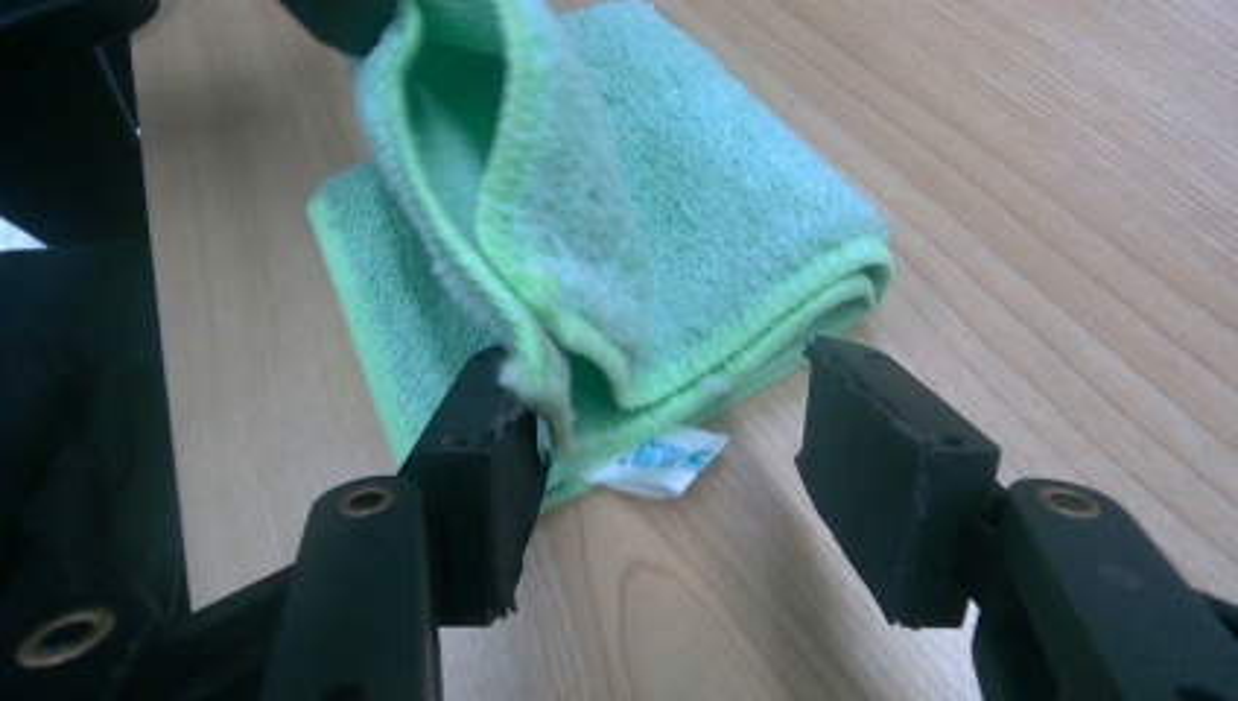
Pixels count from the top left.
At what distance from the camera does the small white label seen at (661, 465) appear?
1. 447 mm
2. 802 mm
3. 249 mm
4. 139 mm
4

